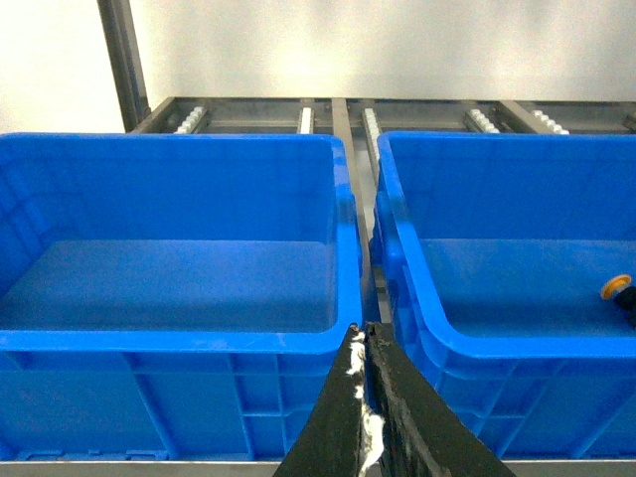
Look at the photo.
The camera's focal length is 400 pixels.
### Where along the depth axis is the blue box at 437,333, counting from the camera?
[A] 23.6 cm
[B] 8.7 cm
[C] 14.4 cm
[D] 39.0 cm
A

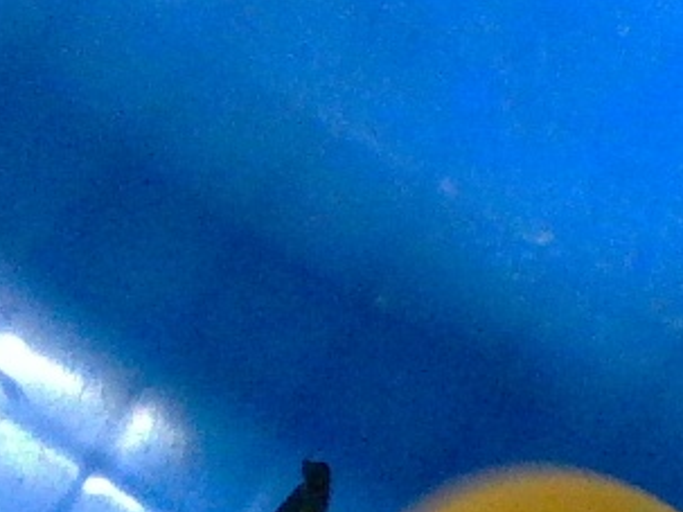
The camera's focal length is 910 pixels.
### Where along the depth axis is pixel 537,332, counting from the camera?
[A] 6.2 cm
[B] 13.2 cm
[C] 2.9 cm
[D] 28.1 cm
B

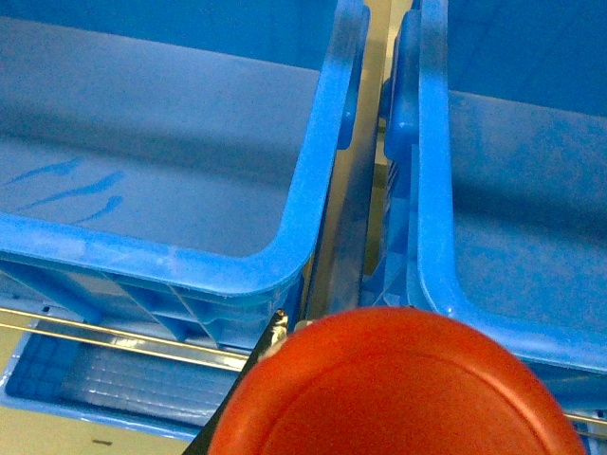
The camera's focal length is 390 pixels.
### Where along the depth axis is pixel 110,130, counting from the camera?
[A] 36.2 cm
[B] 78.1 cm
A

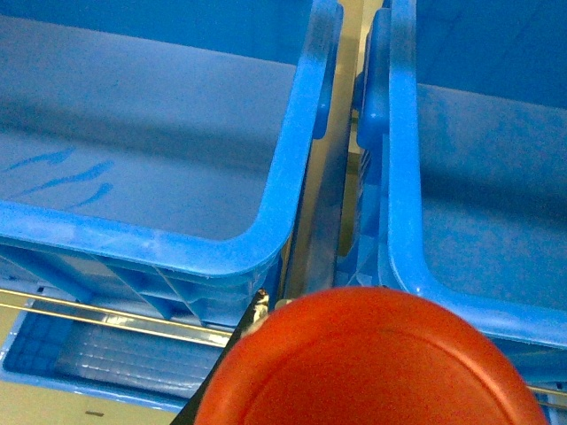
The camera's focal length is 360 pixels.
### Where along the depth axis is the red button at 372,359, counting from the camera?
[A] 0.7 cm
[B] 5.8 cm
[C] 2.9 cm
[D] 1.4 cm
B

